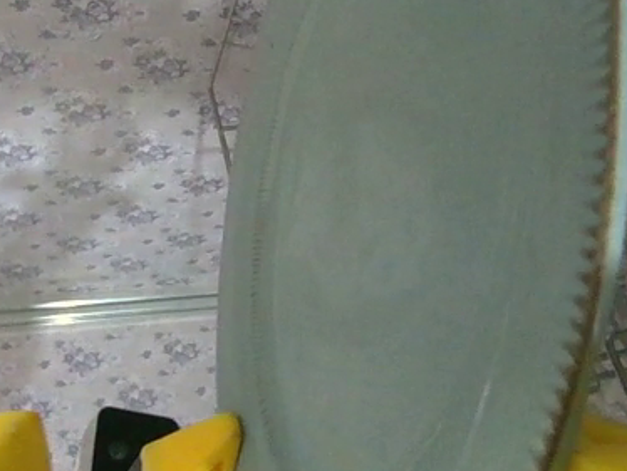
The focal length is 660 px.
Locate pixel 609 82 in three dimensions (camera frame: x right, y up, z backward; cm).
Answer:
(3.5, 1.8, -7.8)

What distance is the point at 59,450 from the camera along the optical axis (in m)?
0.781

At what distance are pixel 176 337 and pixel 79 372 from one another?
135 mm

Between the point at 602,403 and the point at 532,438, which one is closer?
the point at 532,438

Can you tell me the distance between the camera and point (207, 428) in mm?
228

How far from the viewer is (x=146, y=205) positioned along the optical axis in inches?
28.33

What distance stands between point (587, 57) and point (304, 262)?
129 millimetres

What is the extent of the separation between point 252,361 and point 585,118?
0.170 metres

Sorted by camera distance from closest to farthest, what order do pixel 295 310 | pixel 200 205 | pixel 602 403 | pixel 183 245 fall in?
pixel 295 310, pixel 602 403, pixel 200 205, pixel 183 245

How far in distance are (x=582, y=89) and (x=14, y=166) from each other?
2.043 ft

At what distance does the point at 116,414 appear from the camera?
30.1 cm

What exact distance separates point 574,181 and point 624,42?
0.017 metres

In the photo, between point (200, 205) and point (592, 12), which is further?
point (200, 205)

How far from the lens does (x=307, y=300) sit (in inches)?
7.78

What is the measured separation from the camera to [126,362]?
86.0 centimetres

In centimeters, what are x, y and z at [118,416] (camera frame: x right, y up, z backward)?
(-9.0, -8.3, -30.1)

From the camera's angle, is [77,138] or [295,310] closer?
[295,310]

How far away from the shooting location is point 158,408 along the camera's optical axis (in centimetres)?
84.4

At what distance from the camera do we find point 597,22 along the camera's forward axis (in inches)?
3.21

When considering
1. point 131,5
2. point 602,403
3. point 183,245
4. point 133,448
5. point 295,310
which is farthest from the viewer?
point 183,245

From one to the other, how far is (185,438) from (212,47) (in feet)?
1.289

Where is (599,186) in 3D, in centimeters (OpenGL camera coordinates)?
(3.3, 0.6, -7.8)

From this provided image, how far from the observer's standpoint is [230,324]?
25.7cm
